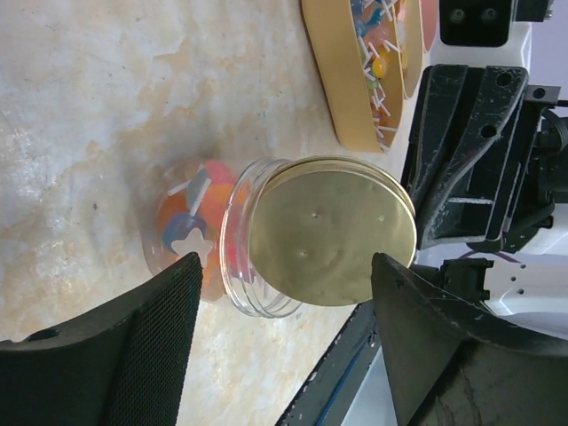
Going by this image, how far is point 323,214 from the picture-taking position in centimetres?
16.7

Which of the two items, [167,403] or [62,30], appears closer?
[167,403]

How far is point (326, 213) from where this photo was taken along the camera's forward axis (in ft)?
0.549

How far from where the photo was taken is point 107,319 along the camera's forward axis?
83 mm

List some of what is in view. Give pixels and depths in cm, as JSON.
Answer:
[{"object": "gold lid", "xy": [330, 233], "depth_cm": 16.8}]

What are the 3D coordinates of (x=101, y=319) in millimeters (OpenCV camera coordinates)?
(-40, 23, 84)

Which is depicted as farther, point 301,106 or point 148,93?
point 301,106

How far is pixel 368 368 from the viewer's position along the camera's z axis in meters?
0.548

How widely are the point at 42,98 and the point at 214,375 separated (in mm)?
195

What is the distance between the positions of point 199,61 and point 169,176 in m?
0.068

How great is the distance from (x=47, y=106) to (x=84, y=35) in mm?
35

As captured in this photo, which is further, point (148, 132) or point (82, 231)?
point (148, 132)

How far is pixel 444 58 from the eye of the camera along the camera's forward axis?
0.249m

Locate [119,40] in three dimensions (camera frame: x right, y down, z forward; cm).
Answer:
(-7.5, -7.8, 17.3)

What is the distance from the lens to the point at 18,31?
139 mm

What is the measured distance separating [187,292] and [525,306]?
0.508 m

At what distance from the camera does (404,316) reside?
4.25 inches

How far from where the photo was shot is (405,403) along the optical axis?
0.108m
